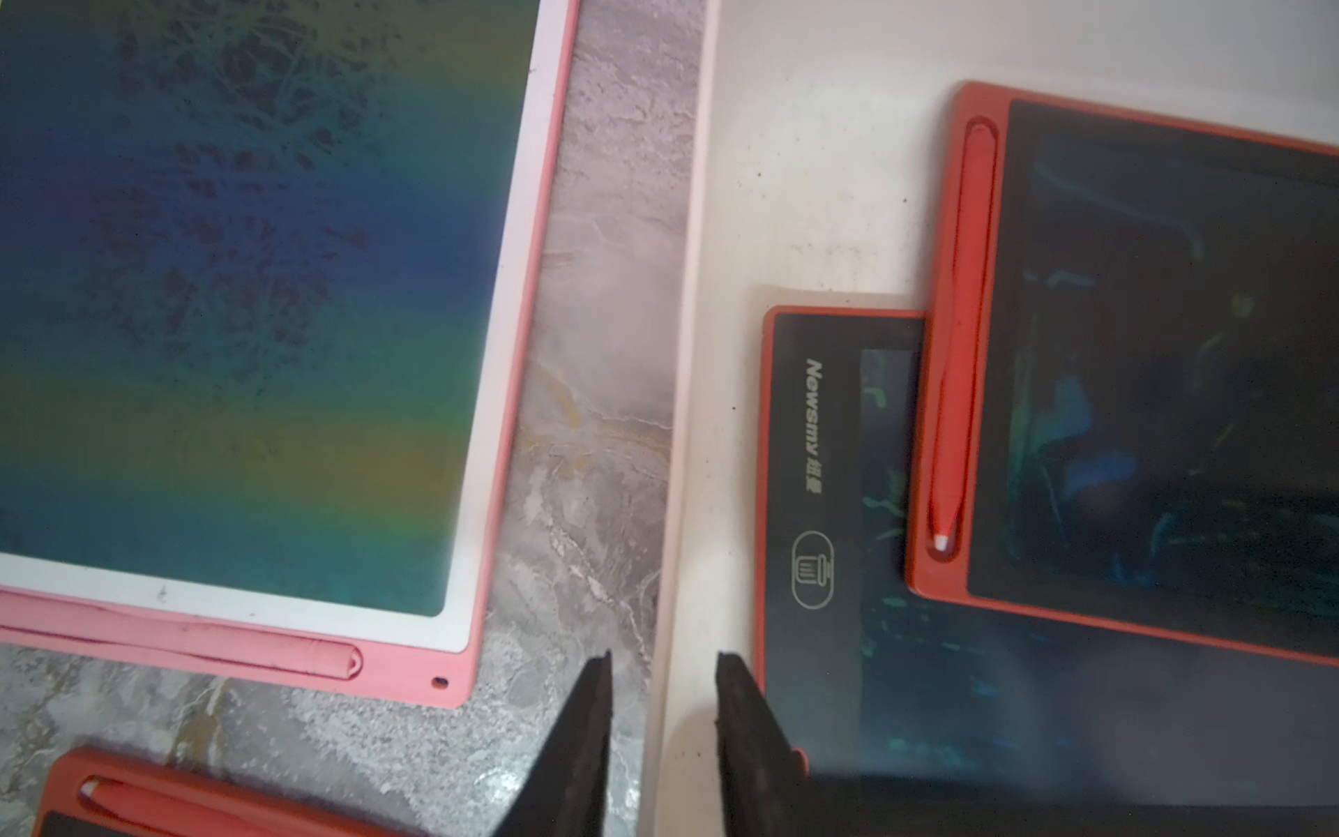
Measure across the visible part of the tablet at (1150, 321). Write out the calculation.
True size ~ 14.4 cm
Endpoints: (1118, 628), (1172, 118)
Size in the image = sqrt((1172 - 1118)**2 + (628 - 118)**2) = 513 px
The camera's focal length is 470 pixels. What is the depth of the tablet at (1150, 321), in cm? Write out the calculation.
Depth = focal length * true size / size in the image = 470 * 14.4 / 513 = 13.2 cm
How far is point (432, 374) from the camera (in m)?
0.14
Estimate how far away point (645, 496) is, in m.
0.15
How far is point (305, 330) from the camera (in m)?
0.14
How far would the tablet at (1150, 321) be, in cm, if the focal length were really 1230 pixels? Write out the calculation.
Depth = focal length * true size / size in the image = 1230 * 14.4 / 513 = 34.5 cm
